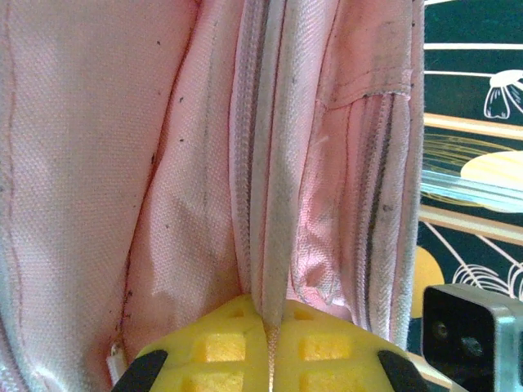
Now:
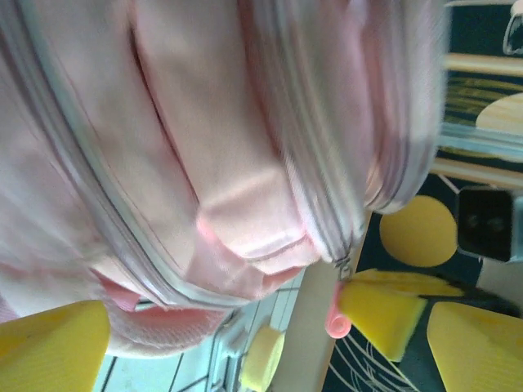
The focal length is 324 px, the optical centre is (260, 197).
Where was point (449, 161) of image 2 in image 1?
[435, 209]
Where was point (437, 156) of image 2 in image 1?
[421, 202]
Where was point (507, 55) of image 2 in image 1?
[487, 119]
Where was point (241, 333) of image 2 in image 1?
out of view
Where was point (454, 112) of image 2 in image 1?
[439, 162]
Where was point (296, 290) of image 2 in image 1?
hidden
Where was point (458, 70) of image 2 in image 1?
[441, 128]
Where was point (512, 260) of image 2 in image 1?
out of view
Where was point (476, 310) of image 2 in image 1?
on the gripper
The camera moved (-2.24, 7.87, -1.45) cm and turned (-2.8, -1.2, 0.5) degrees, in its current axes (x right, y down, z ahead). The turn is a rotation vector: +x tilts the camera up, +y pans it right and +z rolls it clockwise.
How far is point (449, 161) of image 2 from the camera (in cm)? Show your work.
Match in image 1: (435, 209)
Lens distortion: small
Corrected for the turn = (435, 209) rotated by (2.8, 1.2, -0.5) degrees = (444, 192)
Parallax in y = 192 - 161 = 31 px
Pixels from centre = 192 - 197 = -5 px
Depth = (focal length · move down - pixels from centre · move ahead) / parallax = (324 · 7.87 - (-5) · (-1.45)) / 31 = (2549.88 - 7.25) / 31 = 2542.63 / 31 = 82.0 cm
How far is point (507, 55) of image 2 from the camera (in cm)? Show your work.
Match in image 1: (487, 119)
Lens distortion: small
Corrected for the turn = (487, 119) rotated by (2.8, 1.2, -0.5) degrees = (500, 99)
Parallax in y = 99 - 55 = 44 px
Pixels from centre = 99 - 197 = -98 px
Depth = (focal length · move down - pixels from centre · move ahead) / parallax = (324 · 7.87 - (-98) · (-1.45)) / 44 = (2549.88 - 142.1) / 44 = 2407.78 / 44 = 54.7 cm
